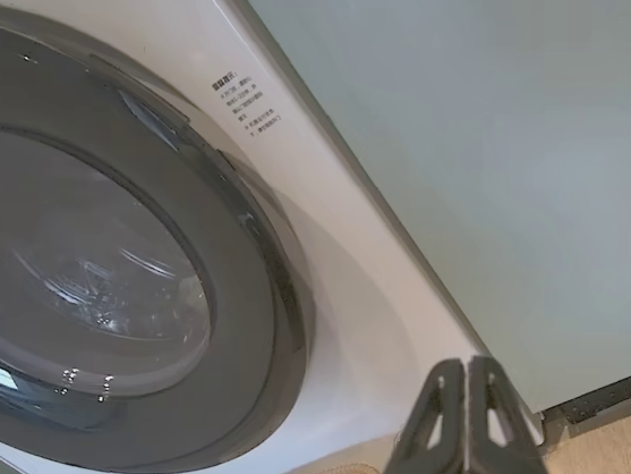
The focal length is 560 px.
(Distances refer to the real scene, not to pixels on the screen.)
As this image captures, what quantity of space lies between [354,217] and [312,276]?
74 millimetres

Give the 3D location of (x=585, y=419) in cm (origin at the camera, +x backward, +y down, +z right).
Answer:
(-58.2, 21.2, 30.9)

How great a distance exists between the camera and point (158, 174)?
468mm

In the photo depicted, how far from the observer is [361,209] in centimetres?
46.9

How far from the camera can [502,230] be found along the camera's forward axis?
45.5 cm

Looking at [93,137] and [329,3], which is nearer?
[329,3]

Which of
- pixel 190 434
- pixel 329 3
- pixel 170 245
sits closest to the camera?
pixel 329 3

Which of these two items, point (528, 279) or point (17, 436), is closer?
point (528, 279)

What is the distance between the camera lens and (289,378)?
530mm

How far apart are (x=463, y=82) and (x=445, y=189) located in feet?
0.282

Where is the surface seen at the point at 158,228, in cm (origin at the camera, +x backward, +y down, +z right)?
(-52.1, -0.5, -12.8)

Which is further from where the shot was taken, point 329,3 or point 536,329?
point 536,329

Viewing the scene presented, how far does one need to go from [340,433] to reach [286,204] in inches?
11.43

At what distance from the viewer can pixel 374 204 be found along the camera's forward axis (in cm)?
46.9

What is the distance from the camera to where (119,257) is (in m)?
0.564

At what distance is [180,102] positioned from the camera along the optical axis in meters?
0.458

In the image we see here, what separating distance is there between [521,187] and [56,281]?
1.467 ft

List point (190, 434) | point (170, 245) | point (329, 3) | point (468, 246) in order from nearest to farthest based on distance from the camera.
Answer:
point (329, 3) → point (468, 246) → point (170, 245) → point (190, 434)

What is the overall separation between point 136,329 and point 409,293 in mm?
280

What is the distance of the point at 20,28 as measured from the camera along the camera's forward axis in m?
0.441

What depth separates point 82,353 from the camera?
25.76 inches

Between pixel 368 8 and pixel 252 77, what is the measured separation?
97 millimetres

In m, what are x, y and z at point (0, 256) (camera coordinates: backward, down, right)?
(-0.602, 0.022, -0.285)
